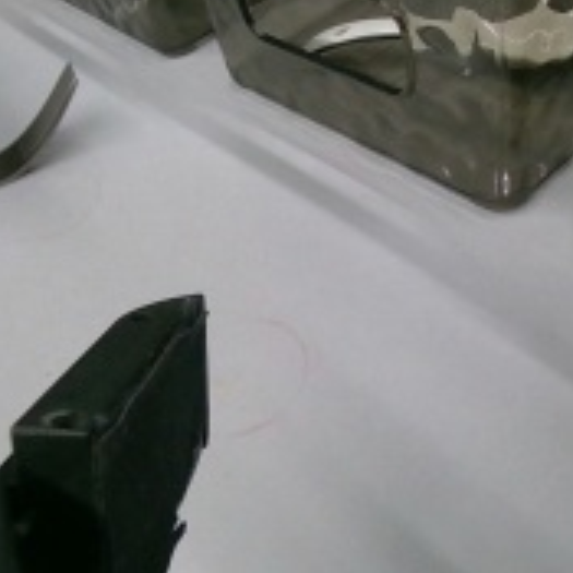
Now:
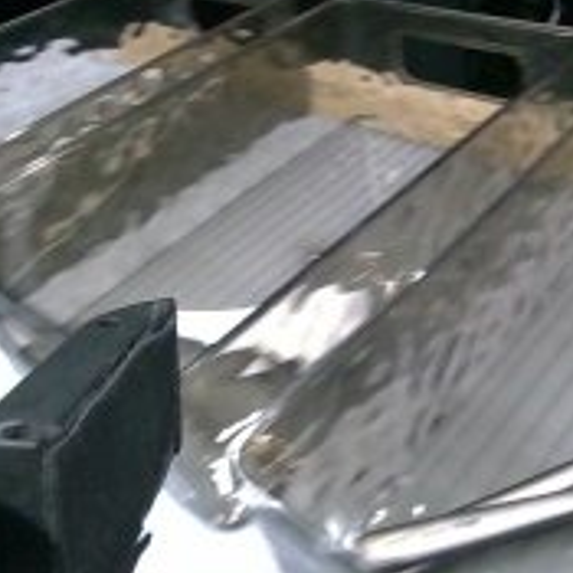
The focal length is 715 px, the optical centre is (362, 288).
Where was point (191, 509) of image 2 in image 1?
[462, 187]
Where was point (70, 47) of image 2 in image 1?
out of view
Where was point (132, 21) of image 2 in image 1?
out of view
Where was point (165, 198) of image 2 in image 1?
out of view
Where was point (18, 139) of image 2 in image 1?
out of view
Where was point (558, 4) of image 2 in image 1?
out of view
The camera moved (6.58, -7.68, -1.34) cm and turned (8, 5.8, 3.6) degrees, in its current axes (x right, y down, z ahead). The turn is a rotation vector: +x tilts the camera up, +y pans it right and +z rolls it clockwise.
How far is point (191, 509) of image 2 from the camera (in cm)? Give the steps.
In image 1: (462, 187)
Lens distortion: small
With the camera's turn undone = (462, 187) rotated by (-8, -5.8, -3.6) degrees = (385, 284)
Shift in y = 284 − 509 = -225 px
Pixels from centre = 284 − 288 = -4 px
Depth = (focal length × move down − pixels from centre × move ahead) / shift = (715 × (-7.68) − (-4) × (-1.34)) / (-225) = (-5491.2 − 5.36) / (-225) = -5496.56 / (-225) = 24.4 cm
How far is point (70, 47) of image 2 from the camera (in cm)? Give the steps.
In image 1: out of view, so can't triangulate
Depth by eye ≈ 48.2 cm
